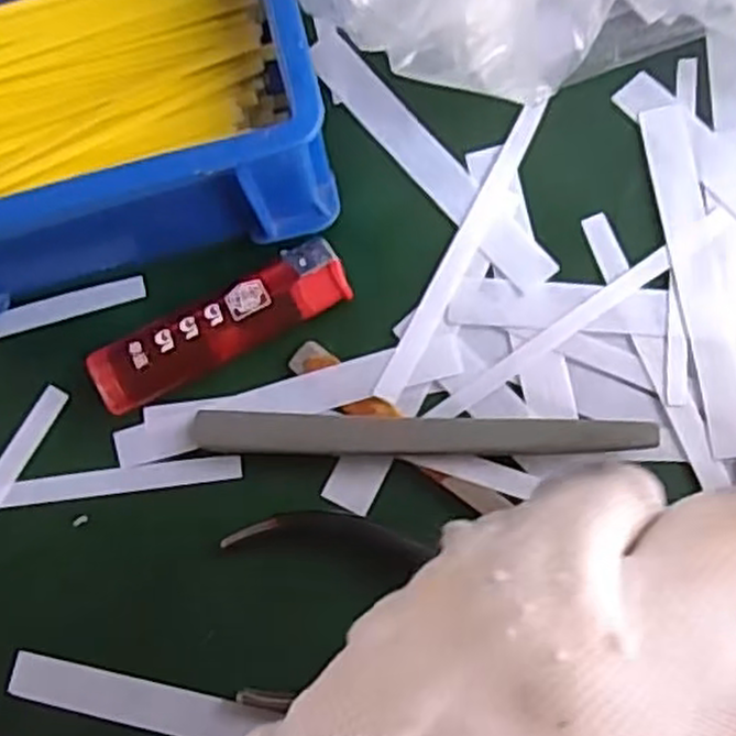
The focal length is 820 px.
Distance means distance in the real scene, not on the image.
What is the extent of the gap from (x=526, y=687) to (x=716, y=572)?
3.3cm

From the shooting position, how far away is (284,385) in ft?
0.832

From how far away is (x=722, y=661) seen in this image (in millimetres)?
108

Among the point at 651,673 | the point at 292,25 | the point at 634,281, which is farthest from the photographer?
the point at 634,281

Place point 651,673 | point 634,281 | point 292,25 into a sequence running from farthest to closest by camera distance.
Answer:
point 634,281 > point 292,25 > point 651,673

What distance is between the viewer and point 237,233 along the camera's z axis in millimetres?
267

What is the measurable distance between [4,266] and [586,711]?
0.752 feet

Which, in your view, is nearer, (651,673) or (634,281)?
(651,673)

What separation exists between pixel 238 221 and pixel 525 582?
0.176 meters

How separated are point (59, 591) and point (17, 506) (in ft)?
0.101

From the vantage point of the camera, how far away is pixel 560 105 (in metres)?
0.271

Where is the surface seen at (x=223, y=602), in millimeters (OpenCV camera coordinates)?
(-43, 71, 239)

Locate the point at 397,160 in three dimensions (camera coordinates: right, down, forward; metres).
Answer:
(0.010, -0.063, 0.273)

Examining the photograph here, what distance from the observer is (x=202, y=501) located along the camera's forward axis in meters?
0.248

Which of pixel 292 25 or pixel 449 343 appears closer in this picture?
pixel 292 25

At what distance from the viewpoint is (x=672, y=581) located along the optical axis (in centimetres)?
11.7

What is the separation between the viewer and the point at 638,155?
263mm

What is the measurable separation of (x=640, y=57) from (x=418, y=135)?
2.81 inches

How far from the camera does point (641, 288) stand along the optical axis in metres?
0.251

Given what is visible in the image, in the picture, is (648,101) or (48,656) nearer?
(48,656)

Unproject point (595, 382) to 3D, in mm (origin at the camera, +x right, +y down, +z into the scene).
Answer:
(67, 5, 245)

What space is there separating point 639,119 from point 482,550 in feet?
0.597

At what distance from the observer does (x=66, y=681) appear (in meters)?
0.236
